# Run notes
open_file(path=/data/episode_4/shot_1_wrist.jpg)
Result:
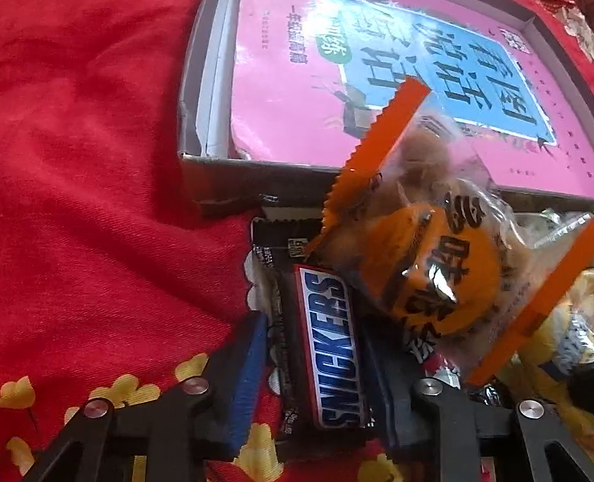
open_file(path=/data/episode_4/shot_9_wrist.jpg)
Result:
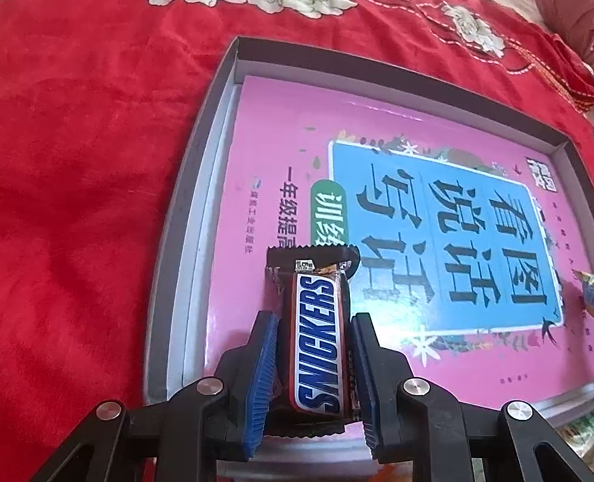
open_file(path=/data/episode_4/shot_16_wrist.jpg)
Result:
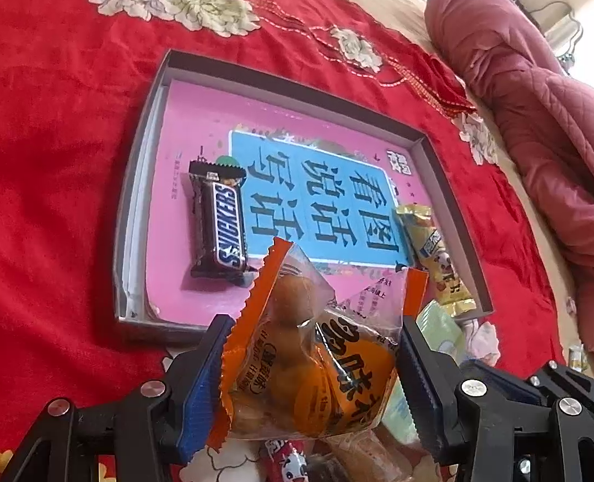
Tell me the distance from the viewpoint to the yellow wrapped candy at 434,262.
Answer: 274 mm or so.
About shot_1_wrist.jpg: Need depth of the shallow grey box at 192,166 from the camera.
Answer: About 98 mm.
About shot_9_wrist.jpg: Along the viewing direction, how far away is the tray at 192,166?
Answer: It's about 145 mm away.
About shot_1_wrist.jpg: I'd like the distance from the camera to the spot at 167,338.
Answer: Approximately 100 mm.
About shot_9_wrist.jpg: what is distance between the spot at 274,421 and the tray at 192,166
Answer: That's roughly 110 mm.
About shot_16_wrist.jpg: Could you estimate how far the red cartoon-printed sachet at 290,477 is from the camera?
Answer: Estimated at 147 mm.
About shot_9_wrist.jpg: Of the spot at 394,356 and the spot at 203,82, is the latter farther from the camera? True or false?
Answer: true
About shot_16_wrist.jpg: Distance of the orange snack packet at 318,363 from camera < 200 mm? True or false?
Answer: true
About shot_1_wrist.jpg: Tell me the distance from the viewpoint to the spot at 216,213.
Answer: It's 119 mm away.
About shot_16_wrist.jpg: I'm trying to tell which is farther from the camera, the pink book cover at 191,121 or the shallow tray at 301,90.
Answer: The shallow tray is more distant.
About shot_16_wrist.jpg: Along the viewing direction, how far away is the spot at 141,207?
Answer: The spot at 141,207 sits about 195 mm away.
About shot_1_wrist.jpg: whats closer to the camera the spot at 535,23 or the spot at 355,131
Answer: The closer one is the spot at 355,131.
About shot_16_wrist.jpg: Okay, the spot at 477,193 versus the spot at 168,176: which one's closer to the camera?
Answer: Pretty sure it's the spot at 168,176.
